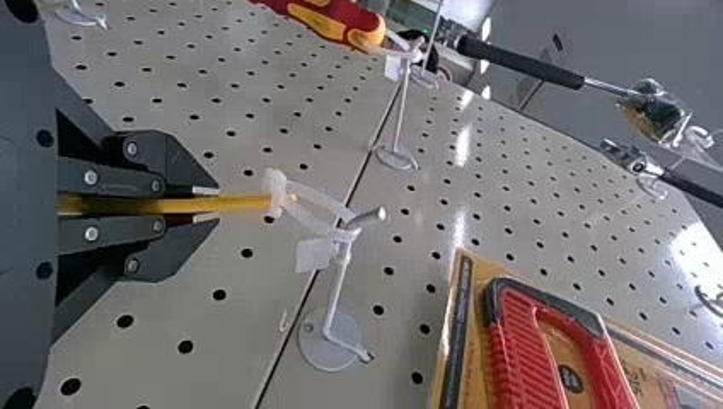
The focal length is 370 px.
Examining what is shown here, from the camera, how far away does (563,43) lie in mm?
2934

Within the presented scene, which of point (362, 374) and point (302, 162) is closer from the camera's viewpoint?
point (362, 374)

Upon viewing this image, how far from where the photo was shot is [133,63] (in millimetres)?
286

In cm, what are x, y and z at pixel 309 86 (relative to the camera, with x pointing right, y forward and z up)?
(-5.5, 35.2, 11.1)

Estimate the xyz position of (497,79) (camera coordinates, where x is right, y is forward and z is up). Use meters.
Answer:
(1.201, 3.417, 1.146)

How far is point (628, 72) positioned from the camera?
2.739 metres

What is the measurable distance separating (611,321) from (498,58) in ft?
0.826

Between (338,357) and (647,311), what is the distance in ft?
0.849

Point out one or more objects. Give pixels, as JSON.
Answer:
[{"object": "paint roller", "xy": [244, 205]}]

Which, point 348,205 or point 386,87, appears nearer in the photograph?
point 348,205

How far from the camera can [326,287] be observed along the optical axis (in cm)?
21.2

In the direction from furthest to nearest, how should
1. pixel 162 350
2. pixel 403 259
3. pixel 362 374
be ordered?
pixel 403 259 > pixel 362 374 > pixel 162 350

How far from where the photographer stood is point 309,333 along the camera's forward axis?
188 mm

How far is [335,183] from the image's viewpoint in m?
0.274

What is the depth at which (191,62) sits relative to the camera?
314 millimetres

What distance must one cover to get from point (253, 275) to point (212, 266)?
0.86 inches

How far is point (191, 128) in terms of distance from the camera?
261 millimetres

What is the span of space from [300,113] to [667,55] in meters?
3.184
